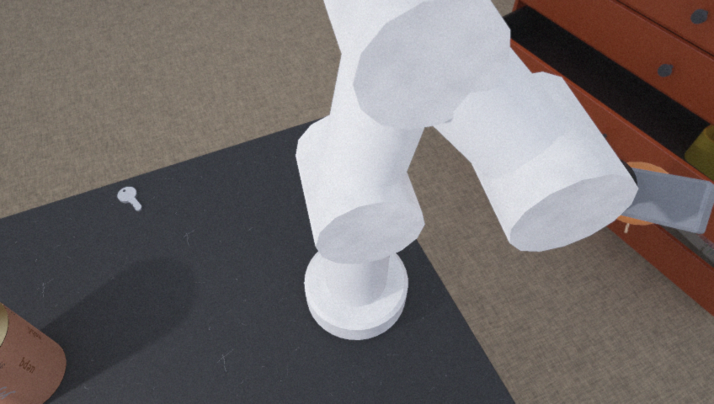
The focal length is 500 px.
Is the surface at x=618, y=179 more than 400 millimetres from where the picture was taken? Reply YES or NO. -> NO
Say the depth of the key @ x=130, y=197. Give it in millimeters. Answer in a sentence. -> That's 611 millimetres.
Which one is more distant from the lens: the surface at x=615, y=170 or the surface at x=10, y=403? Answer in a sentence. -> The surface at x=10, y=403 is more distant.
For this image, determine the depth of the surface at x=376, y=240. Give it in millimeters. Tell me briefly. -> Maybe 372 millimetres.
Estimate the camera's range to the surface at x=237, y=2. Give it in millimeters. Tell me briefly. -> Roughly 2005 millimetres from the viewpoint.
Judge whether the surface at x=285, y=221 lies more than 360 millimetres away from the camera. Reply YES or NO. -> YES
Estimate how far the surface at x=10, y=403 lies from the key @ x=130, y=197 in the physical scene. Give it in millimeters. Tell me briefly. -> 251 millimetres or so.
From this vantage point, how far off is the surface at x=451, y=134 (millimeters)? Answer in a sentence. -> The depth is 295 millimetres.
